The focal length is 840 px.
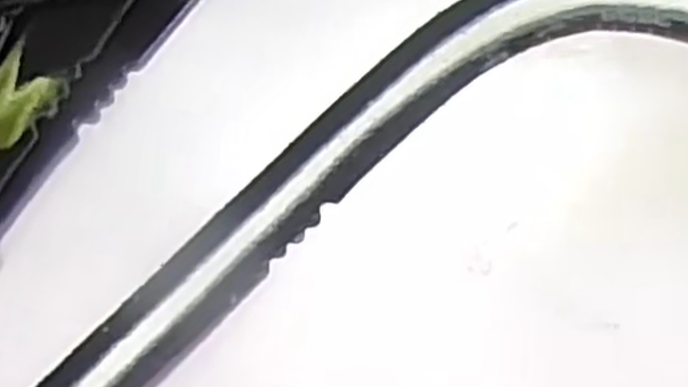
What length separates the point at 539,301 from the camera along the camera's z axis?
18.2 centimetres

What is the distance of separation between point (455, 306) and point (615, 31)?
74 mm

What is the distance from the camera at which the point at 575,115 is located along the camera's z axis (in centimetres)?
19.0

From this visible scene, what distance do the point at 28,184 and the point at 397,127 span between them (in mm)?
87

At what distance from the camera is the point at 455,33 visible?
198 millimetres

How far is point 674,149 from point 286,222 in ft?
0.29

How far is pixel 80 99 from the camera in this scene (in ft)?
0.66

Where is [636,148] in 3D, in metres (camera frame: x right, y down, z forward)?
(0.065, -0.010, 0.187)

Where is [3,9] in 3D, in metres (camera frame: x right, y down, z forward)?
(-0.081, -0.044, 0.205)

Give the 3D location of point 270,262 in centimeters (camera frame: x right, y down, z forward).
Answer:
(-1.7, 1.6, 19.0)

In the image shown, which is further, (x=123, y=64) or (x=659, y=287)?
(x=123, y=64)

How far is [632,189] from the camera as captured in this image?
0.18 meters

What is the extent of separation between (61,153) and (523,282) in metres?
0.11

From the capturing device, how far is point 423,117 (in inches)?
7.66

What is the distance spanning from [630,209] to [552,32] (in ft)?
0.15

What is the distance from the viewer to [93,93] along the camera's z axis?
0.664ft

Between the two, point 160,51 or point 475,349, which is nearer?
point 475,349

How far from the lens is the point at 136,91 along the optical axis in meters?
0.20

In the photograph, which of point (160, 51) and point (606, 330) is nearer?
point (606, 330)

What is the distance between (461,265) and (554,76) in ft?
0.16

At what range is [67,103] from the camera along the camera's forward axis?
7.94 inches
